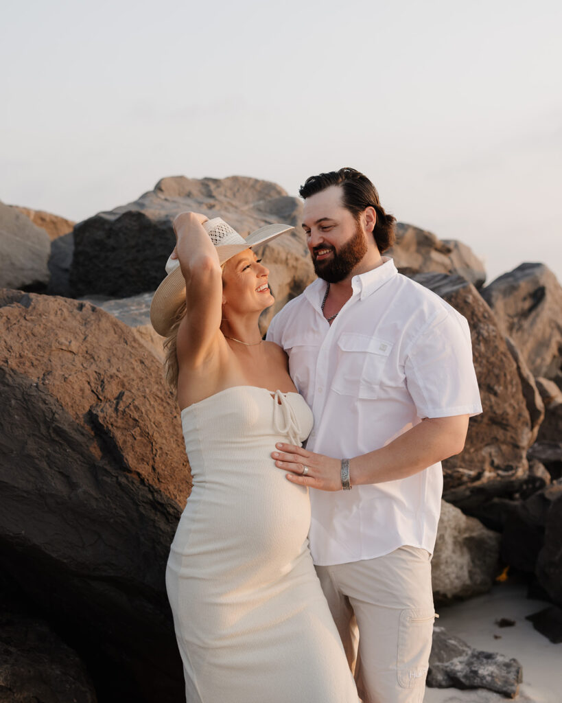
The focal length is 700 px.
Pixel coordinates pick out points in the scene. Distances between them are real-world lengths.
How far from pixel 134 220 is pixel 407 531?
457 centimetres

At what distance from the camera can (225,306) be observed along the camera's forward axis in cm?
304

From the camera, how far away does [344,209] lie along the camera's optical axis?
3203 millimetres

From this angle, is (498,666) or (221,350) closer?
(221,350)

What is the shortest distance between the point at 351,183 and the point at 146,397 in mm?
1482

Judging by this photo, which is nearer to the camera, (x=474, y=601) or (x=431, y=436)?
(x=431, y=436)

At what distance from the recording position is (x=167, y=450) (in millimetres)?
3553

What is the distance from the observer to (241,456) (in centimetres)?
264

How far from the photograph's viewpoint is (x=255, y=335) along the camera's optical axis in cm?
310

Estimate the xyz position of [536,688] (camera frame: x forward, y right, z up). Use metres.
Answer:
(4.16, 1.52, -2.01)

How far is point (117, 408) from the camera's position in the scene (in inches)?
136

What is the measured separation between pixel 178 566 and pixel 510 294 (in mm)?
7595

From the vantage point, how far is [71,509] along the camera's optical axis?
130 inches

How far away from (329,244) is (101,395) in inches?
53.1

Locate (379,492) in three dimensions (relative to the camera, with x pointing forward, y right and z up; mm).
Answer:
(2801, 394, -566)

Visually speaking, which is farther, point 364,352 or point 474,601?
point 474,601

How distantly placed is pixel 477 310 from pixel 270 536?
3592mm

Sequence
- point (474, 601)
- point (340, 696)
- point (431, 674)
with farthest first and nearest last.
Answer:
point (474, 601) → point (431, 674) → point (340, 696)

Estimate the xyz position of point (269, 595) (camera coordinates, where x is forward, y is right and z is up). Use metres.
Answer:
(2.59, -0.04, -0.91)

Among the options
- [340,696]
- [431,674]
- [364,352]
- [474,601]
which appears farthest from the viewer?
[474,601]

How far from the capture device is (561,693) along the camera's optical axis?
13.5 feet

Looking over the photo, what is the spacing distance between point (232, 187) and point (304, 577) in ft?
20.8

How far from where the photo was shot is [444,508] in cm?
552
